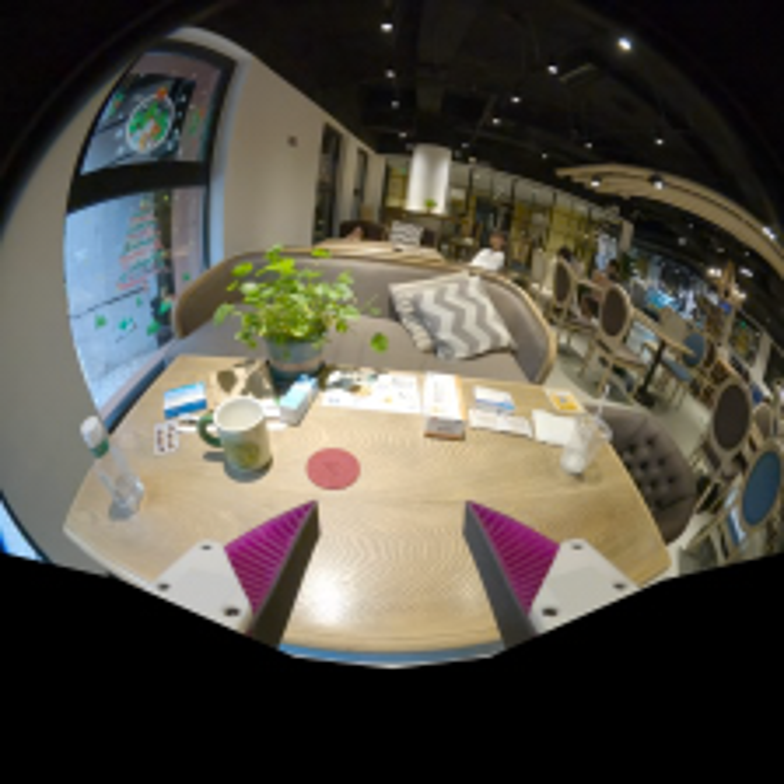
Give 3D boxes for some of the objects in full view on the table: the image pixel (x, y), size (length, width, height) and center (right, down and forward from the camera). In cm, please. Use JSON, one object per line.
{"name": "white mug", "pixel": [243, 439], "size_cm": [11.4, 9.3, 9.6], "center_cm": [-25.3, 7.6, 44.3]}

